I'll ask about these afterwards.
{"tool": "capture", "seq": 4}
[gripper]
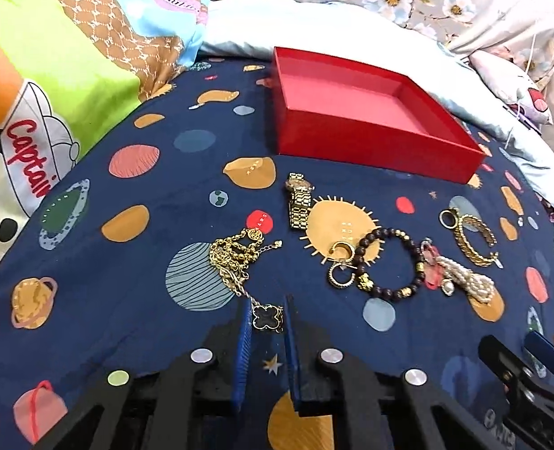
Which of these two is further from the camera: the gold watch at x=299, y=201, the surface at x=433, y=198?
The surface at x=433, y=198 is more distant.
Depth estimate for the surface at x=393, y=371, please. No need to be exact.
The surface at x=393, y=371 sits about 14 centimetres away.
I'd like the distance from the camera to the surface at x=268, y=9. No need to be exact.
That's 73 centimetres.
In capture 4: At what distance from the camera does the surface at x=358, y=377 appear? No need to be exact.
7 centimetres.
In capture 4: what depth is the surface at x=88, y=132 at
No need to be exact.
It's about 22 centimetres away.
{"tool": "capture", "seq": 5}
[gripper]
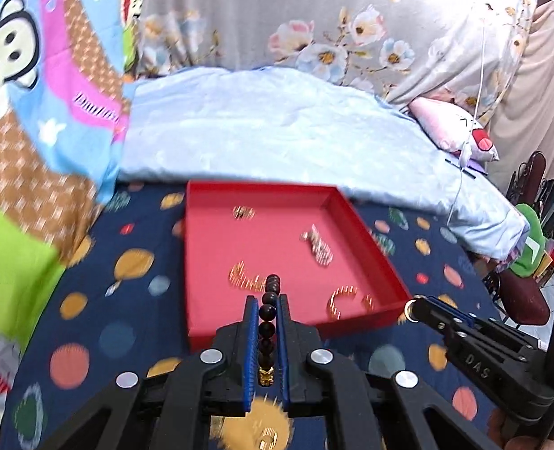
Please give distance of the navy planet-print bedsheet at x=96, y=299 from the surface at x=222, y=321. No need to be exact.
15 centimetres
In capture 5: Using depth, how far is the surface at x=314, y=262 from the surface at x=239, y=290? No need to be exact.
Roughly 11 centimetres in a straight line.
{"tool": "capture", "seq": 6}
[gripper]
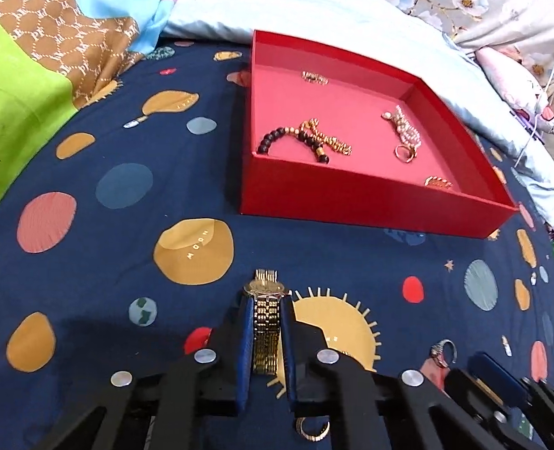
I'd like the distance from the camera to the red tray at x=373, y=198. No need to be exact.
Its depth is about 16 centimetres.
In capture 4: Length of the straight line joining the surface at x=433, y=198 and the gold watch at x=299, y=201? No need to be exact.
About 15 centimetres.
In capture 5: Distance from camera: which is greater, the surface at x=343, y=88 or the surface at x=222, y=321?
The surface at x=343, y=88, by depth.
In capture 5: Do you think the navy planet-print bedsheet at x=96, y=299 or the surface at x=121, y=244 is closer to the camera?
It looks like the navy planet-print bedsheet at x=96, y=299 is nearer.
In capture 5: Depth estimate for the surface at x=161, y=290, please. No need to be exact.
The surface at x=161, y=290 sits about 29 centimetres away.
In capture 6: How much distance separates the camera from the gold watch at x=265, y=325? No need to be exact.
Maybe 11 centimetres.
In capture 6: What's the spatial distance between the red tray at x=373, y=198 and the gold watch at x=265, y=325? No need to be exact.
Around 10 centimetres.
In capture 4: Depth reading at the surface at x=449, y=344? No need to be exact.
Approximately 15 centimetres.
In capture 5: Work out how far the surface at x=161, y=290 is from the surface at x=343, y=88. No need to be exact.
Just about 114 centimetres.
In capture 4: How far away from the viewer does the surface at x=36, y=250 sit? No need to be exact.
It's 14 centimetres away.
